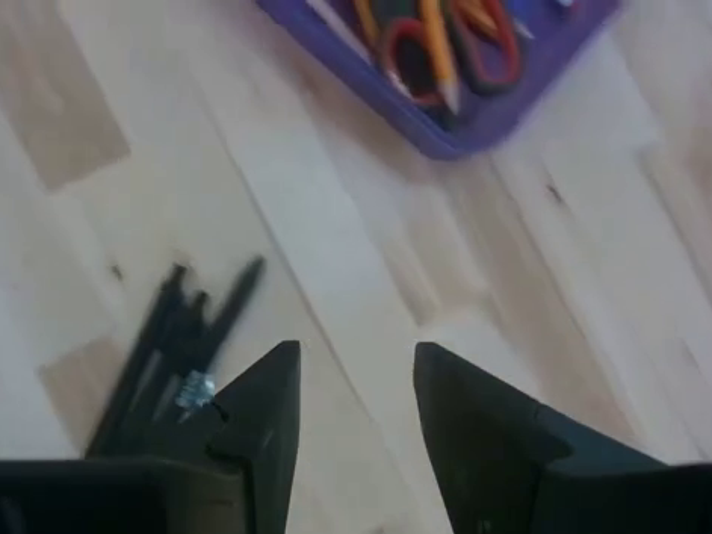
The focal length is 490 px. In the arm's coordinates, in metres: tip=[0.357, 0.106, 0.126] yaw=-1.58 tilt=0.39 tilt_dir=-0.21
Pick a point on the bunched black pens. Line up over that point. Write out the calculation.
Bunched black pens: at (174, 347)
Spot straight below the gripper: (311, 317)
Error right in the picture: about -0.067 m
Error up in the picture: about -0.015 m
Picture right, in the arm's axes = (cos(yaw), sin(yaw)) = (cos(-1.58), sin(-1.58)) = (-0.009, -1.000)
Picture up, in the arm's axes = (-sin(yaw), cos(yaw)) = (1.000, -0.009)
Move = error right * picture right + error up * picture up = -0.067 * (-0.009, -1.000) + (-0.015) * (1.000, -0.009) = (-0.014, 0.067) m
Goal = tip + move = (0.357, 0.106) + (-0.014, 0.067) = (0.343, 0.173) m
Length of the move = sqrt((-0.014)^2 + 0.067^2) = 0.068 m
Already lined up (within 0.02 m)? 0.068 >= 0.02, so no
